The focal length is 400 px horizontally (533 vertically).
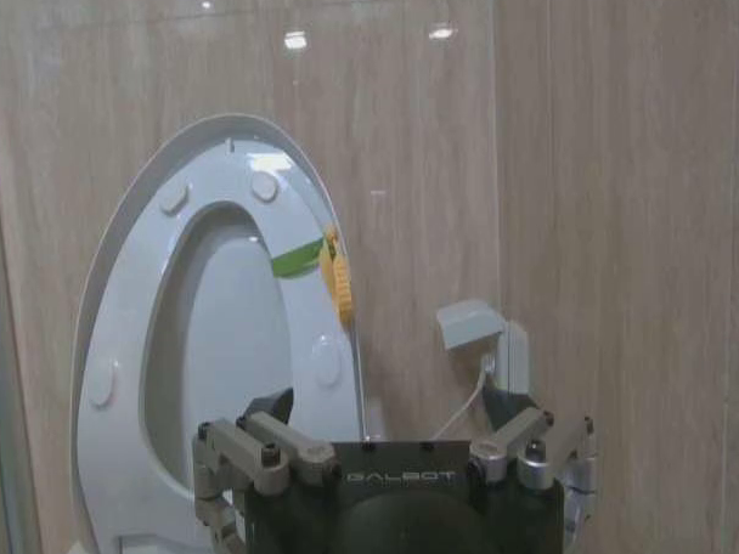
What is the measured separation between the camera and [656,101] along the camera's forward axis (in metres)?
0.37

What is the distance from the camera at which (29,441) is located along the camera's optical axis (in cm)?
86.3

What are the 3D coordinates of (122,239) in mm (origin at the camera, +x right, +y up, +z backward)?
(-352, 40, -565)

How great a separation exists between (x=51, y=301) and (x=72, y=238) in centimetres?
11.4

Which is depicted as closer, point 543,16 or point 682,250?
point 682,250

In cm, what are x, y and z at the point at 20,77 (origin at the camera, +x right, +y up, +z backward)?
(-73.0, 31.3, -83.3)

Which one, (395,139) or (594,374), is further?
(395,139)

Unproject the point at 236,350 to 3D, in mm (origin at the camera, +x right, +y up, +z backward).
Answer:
(-192, -80, -574)

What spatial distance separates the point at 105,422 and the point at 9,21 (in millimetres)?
743

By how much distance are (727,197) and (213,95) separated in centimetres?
83.1

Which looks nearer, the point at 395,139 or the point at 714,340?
the point at 714,340

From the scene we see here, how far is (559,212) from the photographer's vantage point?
569mm

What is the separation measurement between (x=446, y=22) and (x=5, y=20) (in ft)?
3.00

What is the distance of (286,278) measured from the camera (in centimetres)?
53.1

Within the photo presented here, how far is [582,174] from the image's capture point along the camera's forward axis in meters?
0.50

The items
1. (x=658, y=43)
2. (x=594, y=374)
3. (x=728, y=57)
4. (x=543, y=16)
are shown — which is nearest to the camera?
(x=728, y=57)

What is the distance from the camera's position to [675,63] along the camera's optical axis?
35.2 cm

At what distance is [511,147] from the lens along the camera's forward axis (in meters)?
0.75

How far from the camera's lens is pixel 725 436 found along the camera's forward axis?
30.6 centimetres

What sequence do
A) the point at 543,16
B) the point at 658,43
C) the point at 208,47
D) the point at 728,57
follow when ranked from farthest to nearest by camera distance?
the point at 208,47 → the point at 543,16 → the point at 658,43 → the point at 728,57

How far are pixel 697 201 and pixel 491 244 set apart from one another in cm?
51.1

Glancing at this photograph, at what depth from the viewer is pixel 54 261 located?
85.2cm

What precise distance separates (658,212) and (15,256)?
3.767 feet
